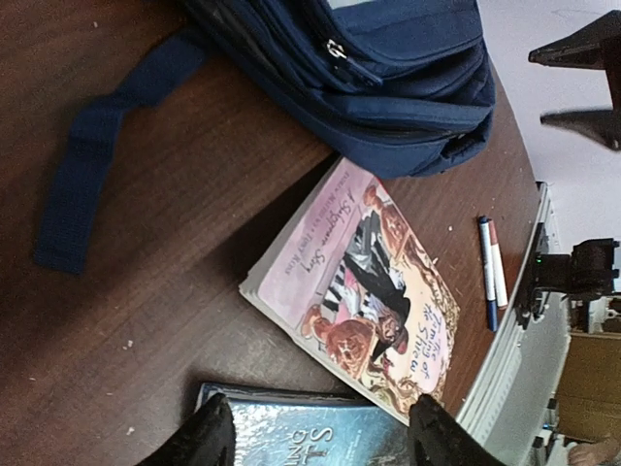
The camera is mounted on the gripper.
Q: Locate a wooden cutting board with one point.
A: The camera can't see the wooden cutting board from here.
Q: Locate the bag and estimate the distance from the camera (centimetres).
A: (388, 69), 17.2cm
